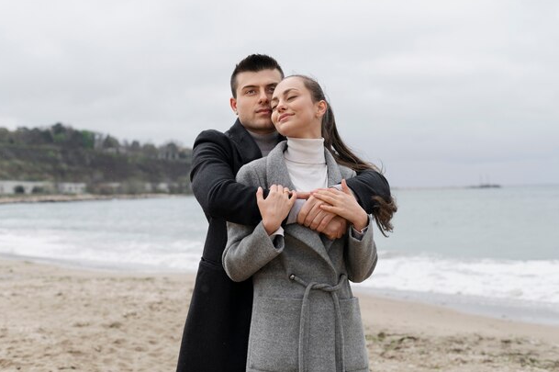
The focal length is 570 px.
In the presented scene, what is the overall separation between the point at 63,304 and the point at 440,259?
10296 millimetres

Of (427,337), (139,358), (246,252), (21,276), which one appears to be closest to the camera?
(246,252)

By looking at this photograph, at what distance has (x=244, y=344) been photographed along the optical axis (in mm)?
1895

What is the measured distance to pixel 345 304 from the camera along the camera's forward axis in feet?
5.81

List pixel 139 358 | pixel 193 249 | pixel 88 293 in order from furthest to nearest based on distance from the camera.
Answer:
pixel 193 249 > pixel 88 293 > pixel 139 358

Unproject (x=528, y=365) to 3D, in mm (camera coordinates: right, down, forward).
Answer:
(2412, 1736, 5516)

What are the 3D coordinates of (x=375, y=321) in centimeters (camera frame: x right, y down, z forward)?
(128, 179, 756)

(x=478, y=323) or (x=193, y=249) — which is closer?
(x=478, y=323)

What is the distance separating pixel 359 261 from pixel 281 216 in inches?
12.4

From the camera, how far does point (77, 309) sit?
7.45m

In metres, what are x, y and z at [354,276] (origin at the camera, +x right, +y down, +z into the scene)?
(0.25, 0.30, 1.86)

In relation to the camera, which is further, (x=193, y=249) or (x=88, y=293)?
(x=193, y=249)

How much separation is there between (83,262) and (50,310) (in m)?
8.16

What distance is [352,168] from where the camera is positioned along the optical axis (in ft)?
6.65

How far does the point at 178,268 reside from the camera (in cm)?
1389

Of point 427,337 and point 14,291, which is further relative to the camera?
point 14,291

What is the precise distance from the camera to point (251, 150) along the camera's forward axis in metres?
2.04

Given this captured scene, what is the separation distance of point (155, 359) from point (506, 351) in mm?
3664

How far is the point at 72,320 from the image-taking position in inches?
265

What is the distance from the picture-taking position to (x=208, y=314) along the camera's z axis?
191 cm

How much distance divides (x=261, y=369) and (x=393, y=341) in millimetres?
5069

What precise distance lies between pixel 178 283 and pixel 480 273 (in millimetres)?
6433

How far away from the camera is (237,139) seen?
2.08 meters
